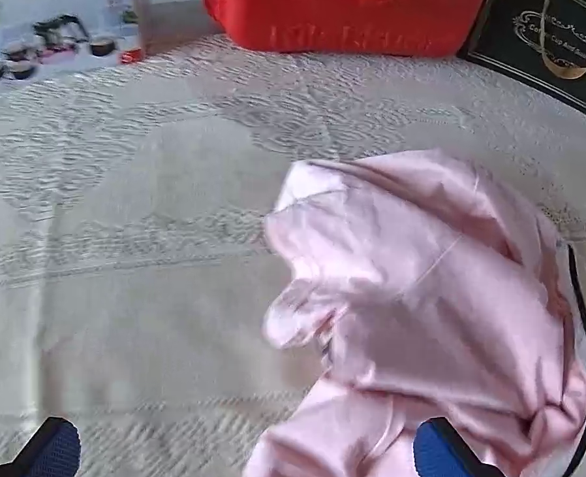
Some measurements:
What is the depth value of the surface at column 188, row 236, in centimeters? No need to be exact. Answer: 27
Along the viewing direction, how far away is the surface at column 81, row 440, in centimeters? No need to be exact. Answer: 18
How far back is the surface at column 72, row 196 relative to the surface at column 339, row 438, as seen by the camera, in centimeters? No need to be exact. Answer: 11
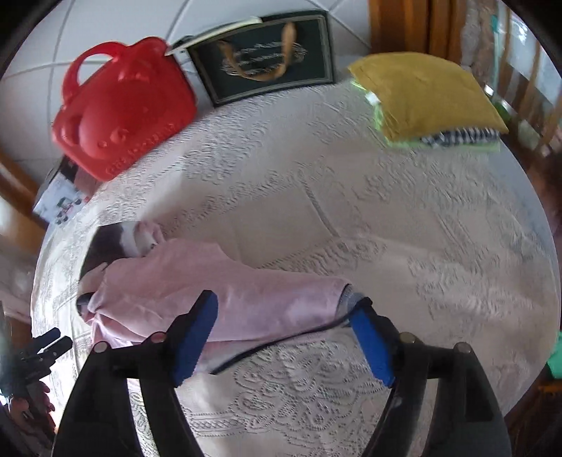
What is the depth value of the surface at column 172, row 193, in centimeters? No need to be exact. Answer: 33
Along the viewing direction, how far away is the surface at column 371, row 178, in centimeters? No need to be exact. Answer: 26
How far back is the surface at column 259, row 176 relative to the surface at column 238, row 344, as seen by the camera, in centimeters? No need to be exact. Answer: 12
